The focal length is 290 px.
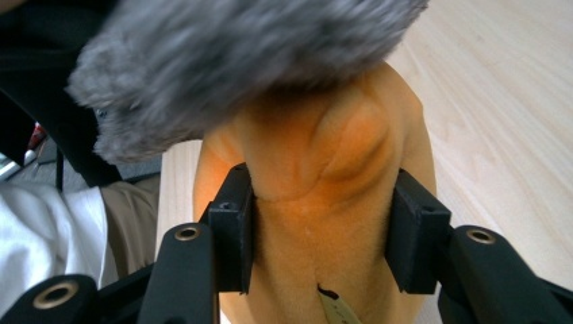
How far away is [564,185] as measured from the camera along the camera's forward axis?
8.08 inches

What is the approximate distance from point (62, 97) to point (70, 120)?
41 millimetres

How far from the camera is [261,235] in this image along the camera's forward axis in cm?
8.3

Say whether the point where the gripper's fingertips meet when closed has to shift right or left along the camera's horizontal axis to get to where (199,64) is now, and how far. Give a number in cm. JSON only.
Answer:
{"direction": "left", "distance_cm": 3.0}

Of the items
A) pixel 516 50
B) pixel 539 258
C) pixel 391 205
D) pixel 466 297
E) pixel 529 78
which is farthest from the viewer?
pixel 516 50

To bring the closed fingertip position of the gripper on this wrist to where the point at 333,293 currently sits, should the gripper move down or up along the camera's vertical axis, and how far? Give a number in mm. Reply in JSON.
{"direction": "down", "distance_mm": 30}

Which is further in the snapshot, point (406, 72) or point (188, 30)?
point (406, 72)

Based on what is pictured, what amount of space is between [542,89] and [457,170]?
0.131m

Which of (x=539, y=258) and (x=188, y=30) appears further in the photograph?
(x=539, y=258)

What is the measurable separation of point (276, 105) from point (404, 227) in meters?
0.046

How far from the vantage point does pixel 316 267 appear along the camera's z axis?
0.263 ft

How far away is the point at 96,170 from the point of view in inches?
18.69

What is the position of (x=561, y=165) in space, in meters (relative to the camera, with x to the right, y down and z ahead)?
(0.203, 0.003, 0.215)

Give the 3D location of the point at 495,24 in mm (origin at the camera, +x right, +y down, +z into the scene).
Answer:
(237, -156, 331)

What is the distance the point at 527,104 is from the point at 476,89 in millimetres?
42

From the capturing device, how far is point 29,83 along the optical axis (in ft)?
1.117

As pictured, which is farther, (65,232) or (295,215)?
(65,232)

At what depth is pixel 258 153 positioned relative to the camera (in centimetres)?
7.9

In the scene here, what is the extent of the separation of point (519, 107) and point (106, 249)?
401mm

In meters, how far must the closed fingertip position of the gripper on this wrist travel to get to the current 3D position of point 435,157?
0.161

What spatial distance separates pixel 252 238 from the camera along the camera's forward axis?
0.084 m

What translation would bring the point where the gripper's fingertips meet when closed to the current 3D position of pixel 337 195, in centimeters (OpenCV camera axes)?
(0.4, 0.2, -3.5)

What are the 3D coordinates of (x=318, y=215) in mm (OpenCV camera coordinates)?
(8, 14, 78)

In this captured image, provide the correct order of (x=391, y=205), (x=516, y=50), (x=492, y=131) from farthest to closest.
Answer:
(x=516, y=50) > (x=492, y=131) > (x=391, y=205)

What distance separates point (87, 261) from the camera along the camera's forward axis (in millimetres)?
268

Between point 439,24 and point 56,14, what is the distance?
431mm

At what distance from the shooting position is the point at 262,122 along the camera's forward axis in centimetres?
7.6
